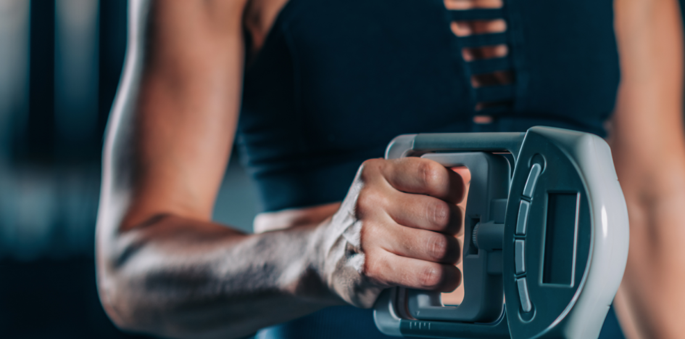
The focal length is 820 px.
What is the true length of the blank digital display, not its size in pixels? [inches] 2.0
